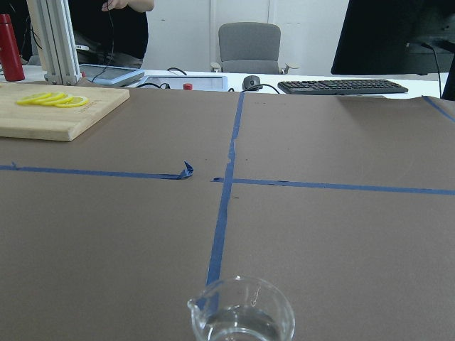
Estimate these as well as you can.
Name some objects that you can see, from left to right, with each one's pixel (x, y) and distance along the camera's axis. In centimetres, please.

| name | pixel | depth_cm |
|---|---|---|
| red bottle | [10, 59] | 116.1 |
| yellow lemon slice | [30, 99] | 57.4 |
| wooden cutting board | [38, 122] | 49.9 |
| yellow lemon slice | [54, 96] | 58.3 |
| yellow lemon slice | [67, 97] | 58.3 |
| yellow lemon slice | [77, 101] | 58.4 |
| blue tablet | [99, 74] | 116.3 |
| blue tablet | [219, 83] | 110.9 |
| black computer mouse | [249, 82] | 116.1 |
| gray office chair | [250, 47] | 232.4 |
| black keyboard | [366, 86] | 117.9 |
| black monitor | [377, 37] | 74.5 |

